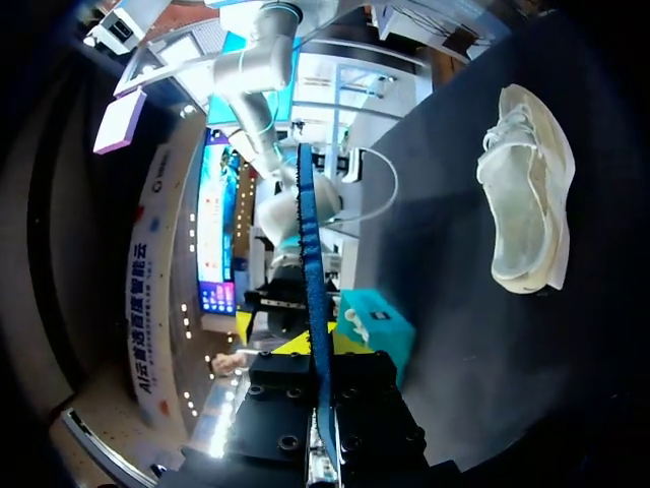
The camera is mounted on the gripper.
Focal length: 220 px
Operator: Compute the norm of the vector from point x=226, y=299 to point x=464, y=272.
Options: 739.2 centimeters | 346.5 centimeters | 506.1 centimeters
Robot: 739.2 centimeters
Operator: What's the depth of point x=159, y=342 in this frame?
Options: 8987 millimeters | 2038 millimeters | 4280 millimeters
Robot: 4280 millimeters
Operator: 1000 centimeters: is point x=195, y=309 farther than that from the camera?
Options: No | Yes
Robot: No
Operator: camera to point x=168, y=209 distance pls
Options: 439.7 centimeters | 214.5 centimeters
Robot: 439.7 centimeters
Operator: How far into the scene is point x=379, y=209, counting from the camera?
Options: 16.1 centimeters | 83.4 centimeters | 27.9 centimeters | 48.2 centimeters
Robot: 83.4 centimeters
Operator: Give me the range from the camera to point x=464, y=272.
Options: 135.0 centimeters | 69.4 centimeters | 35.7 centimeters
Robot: 35.7 centimeters
